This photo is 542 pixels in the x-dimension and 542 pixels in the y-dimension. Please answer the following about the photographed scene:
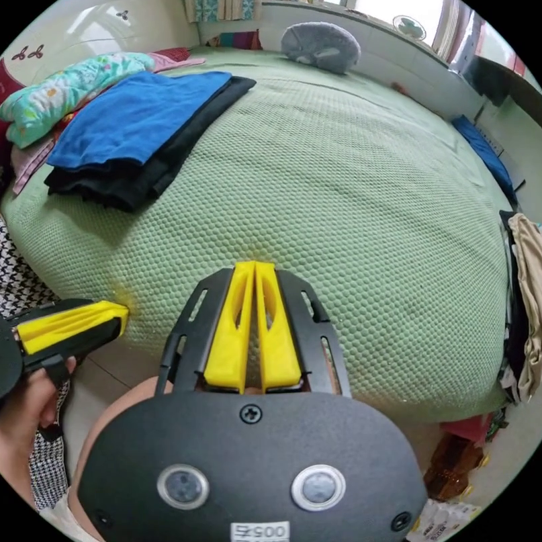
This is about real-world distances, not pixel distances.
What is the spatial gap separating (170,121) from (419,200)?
35.0 centimetres

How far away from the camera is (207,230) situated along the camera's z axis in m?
0.166

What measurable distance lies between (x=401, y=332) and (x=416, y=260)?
3.35 inches

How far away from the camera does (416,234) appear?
7.42 inches

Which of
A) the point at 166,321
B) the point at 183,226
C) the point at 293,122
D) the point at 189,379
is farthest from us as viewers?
the point at 293,122

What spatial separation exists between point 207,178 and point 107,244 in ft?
0.442

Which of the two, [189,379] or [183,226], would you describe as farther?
[183,226]

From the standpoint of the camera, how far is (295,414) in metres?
0.044

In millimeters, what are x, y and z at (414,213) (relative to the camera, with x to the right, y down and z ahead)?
(190, -74, 200)

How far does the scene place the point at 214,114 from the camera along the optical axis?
216mm

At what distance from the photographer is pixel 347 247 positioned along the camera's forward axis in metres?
0.172

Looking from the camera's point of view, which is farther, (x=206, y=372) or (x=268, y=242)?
(x=268, y=242)

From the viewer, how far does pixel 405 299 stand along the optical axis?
0.156 meters

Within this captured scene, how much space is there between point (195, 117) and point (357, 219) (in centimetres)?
24.7

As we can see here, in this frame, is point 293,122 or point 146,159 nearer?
point 146,159

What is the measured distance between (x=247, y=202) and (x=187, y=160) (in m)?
0.110

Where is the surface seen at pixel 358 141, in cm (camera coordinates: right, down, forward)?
(14.7, -21.1, 24.7)

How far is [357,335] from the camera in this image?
0.467 ft

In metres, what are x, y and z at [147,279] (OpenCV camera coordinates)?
(-0.112, 0.008, 0.148)

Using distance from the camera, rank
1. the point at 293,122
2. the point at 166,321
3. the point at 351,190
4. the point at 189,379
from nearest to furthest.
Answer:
the point at 189,379, the point at 166,321, the point at 351,190, the point at 293,122

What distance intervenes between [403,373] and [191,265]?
22.0 centimetres

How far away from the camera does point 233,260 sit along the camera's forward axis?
159mm

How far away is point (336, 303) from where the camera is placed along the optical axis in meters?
0.151
